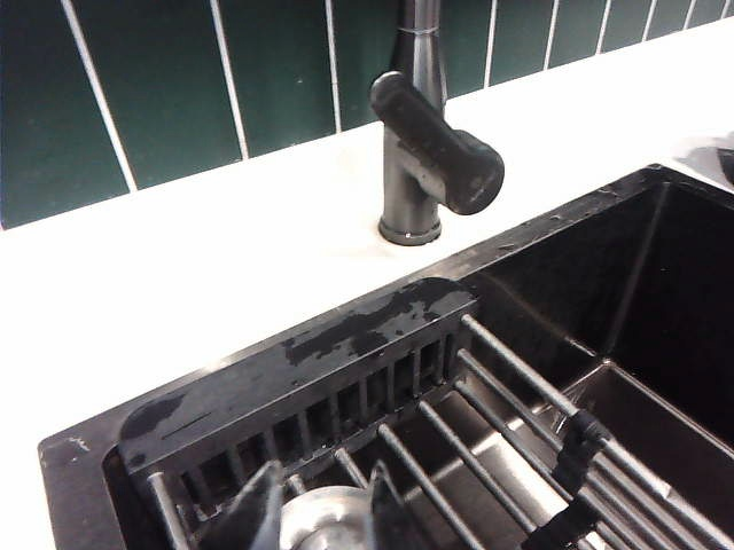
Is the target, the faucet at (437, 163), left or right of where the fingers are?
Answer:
Right.
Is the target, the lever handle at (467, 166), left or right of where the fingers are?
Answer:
Right.
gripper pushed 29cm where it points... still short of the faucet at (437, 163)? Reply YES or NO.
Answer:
NO.
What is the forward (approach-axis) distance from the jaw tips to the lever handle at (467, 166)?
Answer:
~21.6cm.
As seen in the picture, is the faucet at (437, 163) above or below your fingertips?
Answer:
Above.
